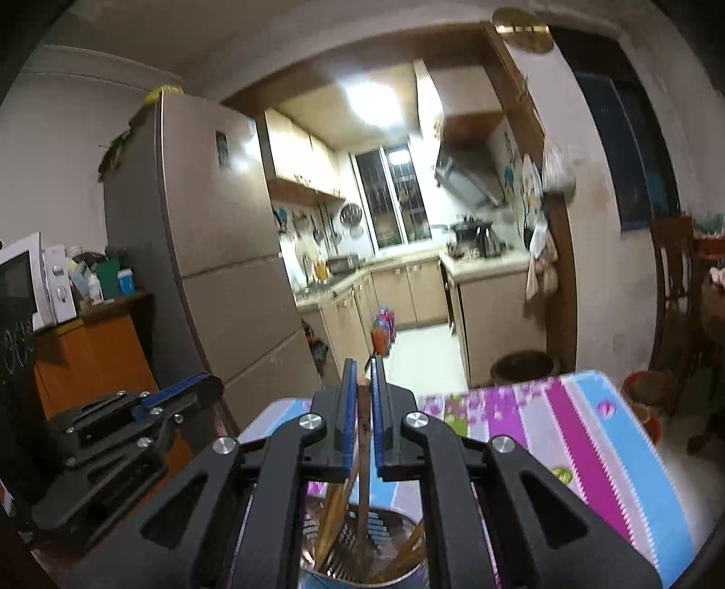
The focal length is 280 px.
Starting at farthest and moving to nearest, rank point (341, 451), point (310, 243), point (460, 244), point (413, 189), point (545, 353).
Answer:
point (413, 189) → point (310, 243) → point (460, 244) → point (545, 353) → point (341, 451)

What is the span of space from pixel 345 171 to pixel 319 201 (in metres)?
0.636

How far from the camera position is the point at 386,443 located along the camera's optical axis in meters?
0.073

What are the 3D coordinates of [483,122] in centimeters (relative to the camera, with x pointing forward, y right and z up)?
(133.9, 73.3, 109.4)

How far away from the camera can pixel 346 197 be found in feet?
10.750

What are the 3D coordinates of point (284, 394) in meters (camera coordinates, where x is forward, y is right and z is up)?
(1.038, -0.319, -0.378)

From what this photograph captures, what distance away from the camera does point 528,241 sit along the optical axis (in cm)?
144.8

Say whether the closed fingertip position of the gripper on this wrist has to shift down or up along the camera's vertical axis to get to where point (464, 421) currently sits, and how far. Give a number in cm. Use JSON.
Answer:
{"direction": "down", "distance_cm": 17.8}

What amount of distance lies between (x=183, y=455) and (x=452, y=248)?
2227 millimetres

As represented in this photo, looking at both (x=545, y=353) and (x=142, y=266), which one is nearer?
(x=142, y=266)

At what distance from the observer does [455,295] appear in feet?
5.144

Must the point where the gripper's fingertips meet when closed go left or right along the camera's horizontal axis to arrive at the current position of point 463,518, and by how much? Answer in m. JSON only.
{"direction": "right", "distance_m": 0.020}

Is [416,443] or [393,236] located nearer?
[416,443]

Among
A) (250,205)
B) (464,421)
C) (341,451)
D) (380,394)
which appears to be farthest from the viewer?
(250,205)

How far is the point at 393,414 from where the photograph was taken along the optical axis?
0.085m

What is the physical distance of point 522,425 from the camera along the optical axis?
372 mm

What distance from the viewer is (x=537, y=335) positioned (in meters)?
1.418

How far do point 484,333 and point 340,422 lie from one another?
1.572m

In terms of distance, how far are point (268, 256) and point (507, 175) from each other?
1.610 meters

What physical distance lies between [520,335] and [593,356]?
0.477 meters

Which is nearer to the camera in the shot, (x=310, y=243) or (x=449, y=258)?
(x=449, y=258)

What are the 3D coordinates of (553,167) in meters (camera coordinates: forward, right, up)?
(0.900, 0.818, 0.573)

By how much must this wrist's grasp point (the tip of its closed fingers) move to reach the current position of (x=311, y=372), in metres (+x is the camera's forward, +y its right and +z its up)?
(1.132, -0.252, -0.305)

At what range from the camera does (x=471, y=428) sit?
1.352ft

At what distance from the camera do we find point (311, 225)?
119.05 inches

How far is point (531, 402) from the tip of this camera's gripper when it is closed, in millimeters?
445

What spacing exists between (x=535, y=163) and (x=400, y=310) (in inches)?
86.63
